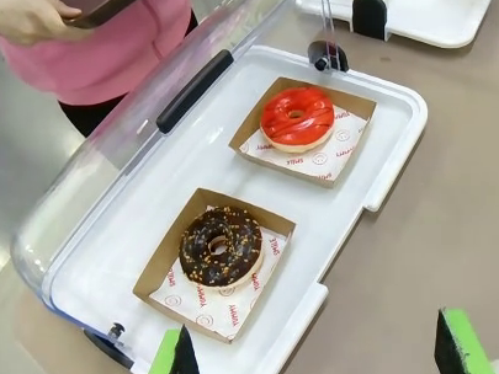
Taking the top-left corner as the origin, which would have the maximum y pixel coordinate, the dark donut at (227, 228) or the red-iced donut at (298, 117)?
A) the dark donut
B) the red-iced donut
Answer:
A
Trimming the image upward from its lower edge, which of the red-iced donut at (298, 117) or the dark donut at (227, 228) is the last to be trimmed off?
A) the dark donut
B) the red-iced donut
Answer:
B
